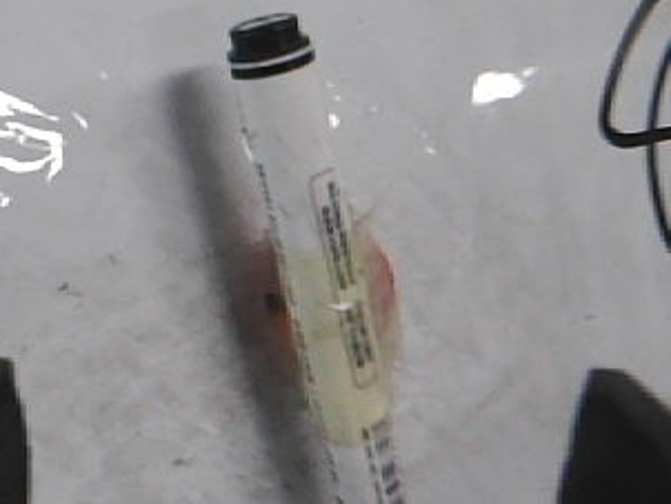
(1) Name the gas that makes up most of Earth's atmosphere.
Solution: Nitrogen
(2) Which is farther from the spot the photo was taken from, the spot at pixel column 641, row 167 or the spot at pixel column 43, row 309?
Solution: spot at pixel column 641, row 167
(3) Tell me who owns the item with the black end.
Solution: Can't tell from the photo
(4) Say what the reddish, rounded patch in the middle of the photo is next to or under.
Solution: The reddish patch is under the white marker.
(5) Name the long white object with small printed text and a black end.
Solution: A marker pen
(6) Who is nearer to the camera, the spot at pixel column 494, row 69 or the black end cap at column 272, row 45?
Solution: black end cap at column 272, row 45
